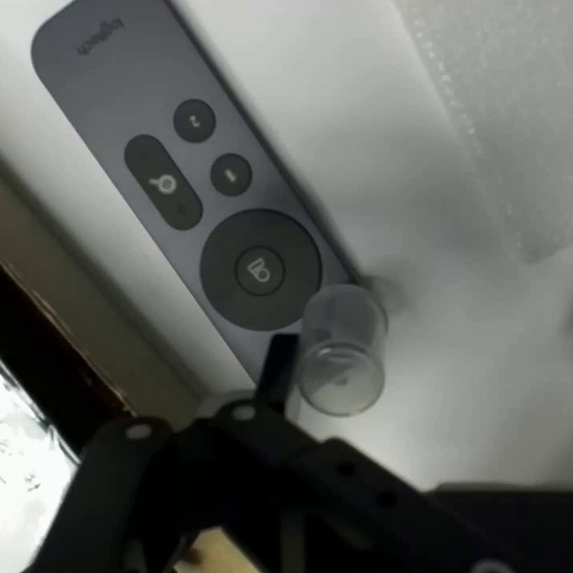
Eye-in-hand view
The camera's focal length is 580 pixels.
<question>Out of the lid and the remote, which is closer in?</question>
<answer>lid</answer>
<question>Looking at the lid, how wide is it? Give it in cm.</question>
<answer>2.1</answer>
